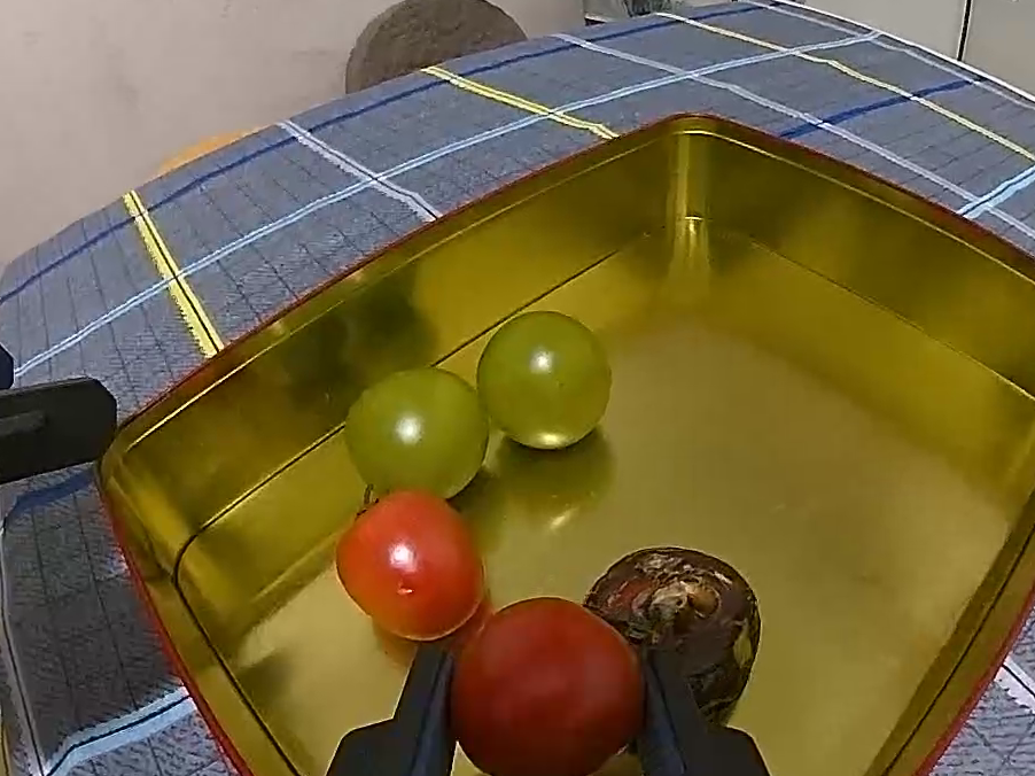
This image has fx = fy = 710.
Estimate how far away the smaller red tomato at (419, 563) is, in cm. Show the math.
True size ≈ 3.0 cm
Opposite edges: (363, 611), (465, 524)
Size in pixels = √((465 - 363)² + (611 - 524)²) = 134 px
Depth = focal length × true size / size in pixels = 710 × 3.0 / 134 = 15.9 cm
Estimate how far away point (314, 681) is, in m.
0.16
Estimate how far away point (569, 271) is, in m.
0.24
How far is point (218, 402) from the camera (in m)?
0.17
